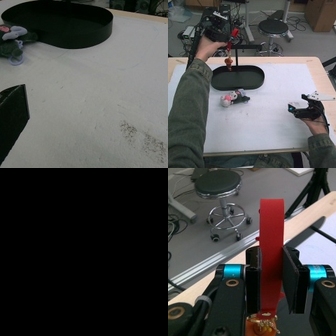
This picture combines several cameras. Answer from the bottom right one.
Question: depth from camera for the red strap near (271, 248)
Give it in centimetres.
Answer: 9.8 centimetres

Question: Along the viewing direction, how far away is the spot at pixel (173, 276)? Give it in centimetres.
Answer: 111.7 centimetres

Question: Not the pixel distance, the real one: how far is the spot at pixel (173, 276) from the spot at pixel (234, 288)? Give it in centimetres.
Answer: 120.1 centimetres

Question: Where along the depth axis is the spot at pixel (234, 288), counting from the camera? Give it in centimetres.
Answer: 6.7 centimetres

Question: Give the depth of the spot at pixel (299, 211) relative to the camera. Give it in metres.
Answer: 1.492 metres

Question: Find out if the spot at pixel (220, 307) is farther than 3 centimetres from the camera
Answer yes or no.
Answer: yes

